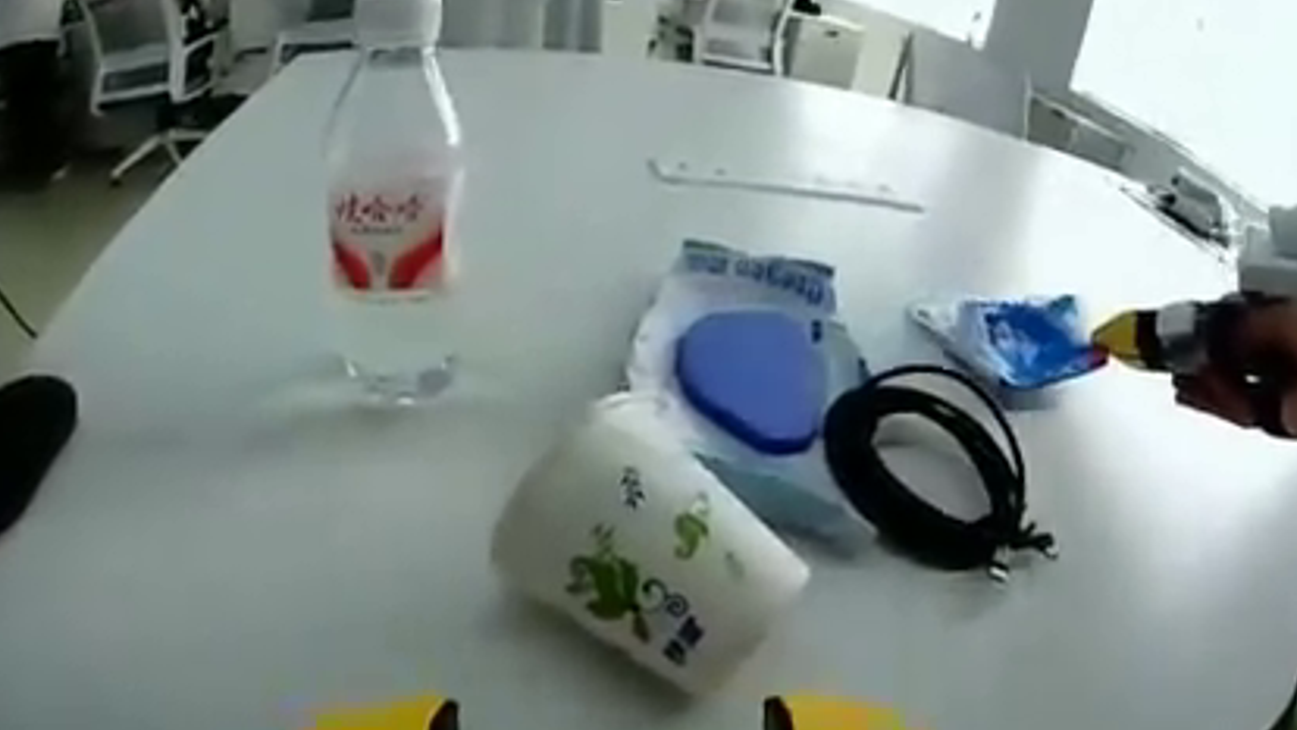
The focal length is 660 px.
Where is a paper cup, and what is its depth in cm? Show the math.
Location: (625, 537)
Endpoints: (545, 457), (744, 656)
Apparent span = sqrt((744 - 545)**2 + (656 - 457)**2) = 281 px
Physical span ~ 7.9 cm
Distance = focal length * physical span / apparent span = 660 * 7.9 / 281 = 18.6 cm
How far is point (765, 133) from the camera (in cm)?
72.3
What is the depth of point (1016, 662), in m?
0.216
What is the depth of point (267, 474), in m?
0.243
